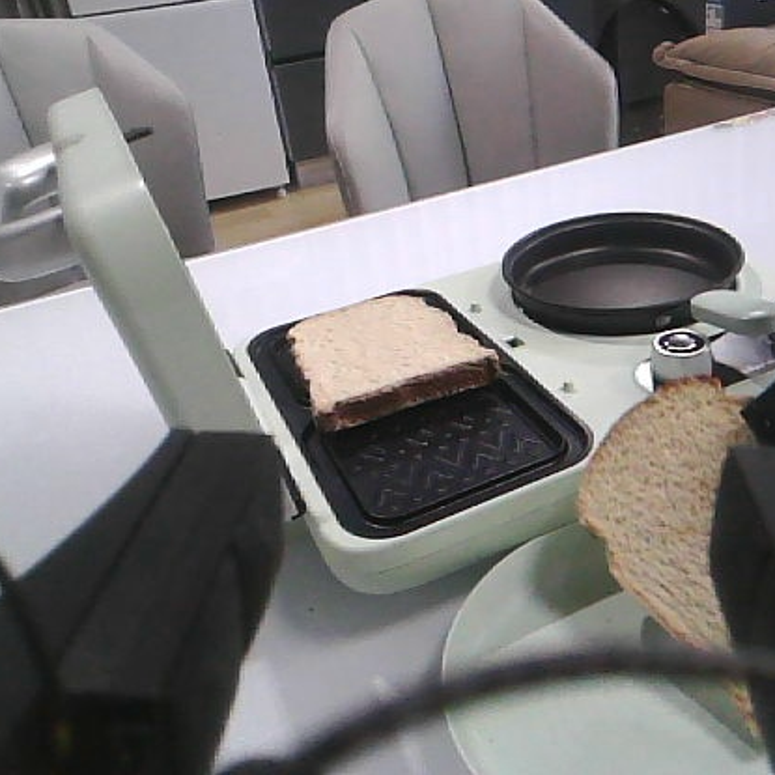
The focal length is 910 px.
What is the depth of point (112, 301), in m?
0.327
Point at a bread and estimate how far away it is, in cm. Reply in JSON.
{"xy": [383, 355], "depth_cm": 53.5}
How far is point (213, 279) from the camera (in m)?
0.858
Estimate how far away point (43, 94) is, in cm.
161.1
